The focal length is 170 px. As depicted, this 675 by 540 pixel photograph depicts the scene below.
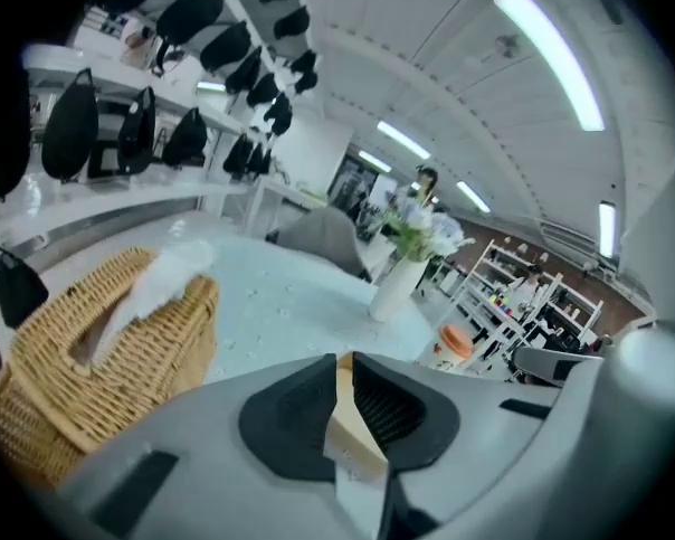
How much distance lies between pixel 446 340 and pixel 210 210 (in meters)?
2.259

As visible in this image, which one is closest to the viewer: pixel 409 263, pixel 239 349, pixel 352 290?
pixel 239 349

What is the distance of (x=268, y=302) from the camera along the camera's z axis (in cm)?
30.8

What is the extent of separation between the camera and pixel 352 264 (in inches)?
35.06

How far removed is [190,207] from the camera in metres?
1.373

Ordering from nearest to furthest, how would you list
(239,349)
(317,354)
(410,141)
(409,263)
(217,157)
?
(239,349), (317,354), (409,263), (217,157), (410,141)

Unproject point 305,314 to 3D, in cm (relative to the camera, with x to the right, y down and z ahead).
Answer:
(-6.4, 8.9, 32.9)

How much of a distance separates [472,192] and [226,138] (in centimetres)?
445.9

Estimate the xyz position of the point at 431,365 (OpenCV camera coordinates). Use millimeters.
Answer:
(184, 186, 279)

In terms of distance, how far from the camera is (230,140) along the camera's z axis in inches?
49.24

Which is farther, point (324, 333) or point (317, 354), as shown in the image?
point (324, 333)

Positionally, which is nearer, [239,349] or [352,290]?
[239,349]

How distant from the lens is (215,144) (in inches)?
49.14

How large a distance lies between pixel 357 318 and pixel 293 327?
16.4 cm

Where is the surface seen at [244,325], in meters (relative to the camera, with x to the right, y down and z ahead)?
(-0.147, 0.088, 0.241)

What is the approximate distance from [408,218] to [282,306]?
285mm

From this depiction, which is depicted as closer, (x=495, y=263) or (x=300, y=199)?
(x=300, y=199)

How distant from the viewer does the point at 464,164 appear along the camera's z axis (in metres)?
2.802

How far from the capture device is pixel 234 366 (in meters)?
0.182

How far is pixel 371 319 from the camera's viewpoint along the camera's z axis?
1.363 ft

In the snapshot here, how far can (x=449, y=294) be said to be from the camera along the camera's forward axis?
4.244 m

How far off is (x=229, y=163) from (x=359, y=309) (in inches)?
43.82

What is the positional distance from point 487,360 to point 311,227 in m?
2.660
